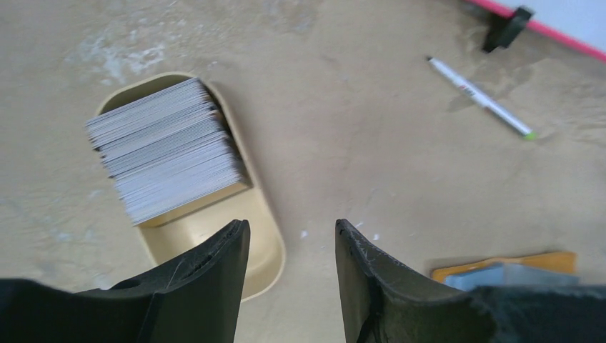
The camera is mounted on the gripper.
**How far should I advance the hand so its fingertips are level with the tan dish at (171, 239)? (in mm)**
64 mm

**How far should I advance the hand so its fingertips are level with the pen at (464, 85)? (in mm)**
170 mm

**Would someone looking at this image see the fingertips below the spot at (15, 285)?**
No

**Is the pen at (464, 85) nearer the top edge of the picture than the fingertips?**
Yes

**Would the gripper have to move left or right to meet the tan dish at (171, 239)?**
Left

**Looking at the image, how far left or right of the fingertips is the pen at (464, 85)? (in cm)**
15.3 cm to the right

